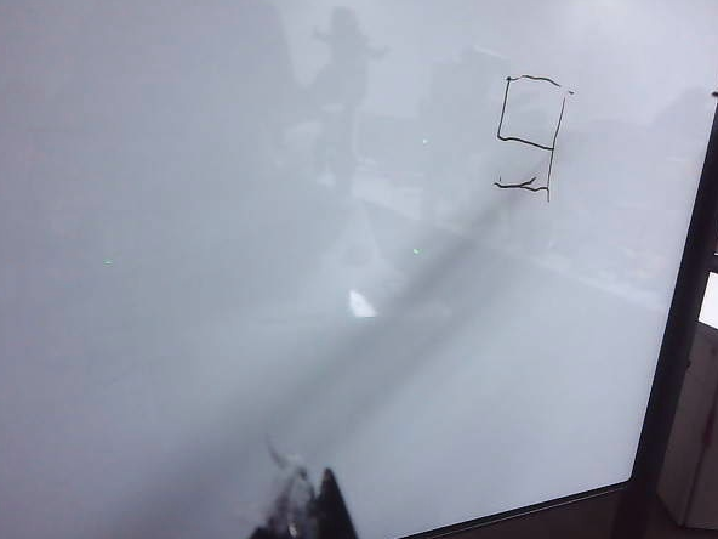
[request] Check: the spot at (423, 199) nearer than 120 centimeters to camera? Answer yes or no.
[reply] yes
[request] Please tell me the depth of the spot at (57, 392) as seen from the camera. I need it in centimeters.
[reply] ~44.3 centimeters
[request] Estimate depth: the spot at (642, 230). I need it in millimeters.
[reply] ~634 millimeters
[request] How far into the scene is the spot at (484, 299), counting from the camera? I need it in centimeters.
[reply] ~57.9 centimeters
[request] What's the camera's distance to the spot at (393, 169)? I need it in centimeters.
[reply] ~48.8 centimeters
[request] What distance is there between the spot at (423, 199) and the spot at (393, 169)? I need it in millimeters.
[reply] ~45 millimeters
